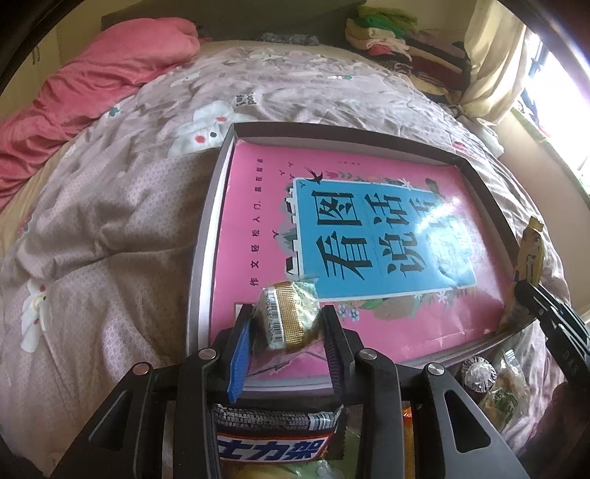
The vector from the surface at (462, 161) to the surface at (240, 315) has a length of 12.6 inches.
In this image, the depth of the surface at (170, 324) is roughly 4.7 inches.
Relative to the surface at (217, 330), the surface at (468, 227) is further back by 2.6 inches.
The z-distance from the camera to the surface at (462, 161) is 8.8 inches.
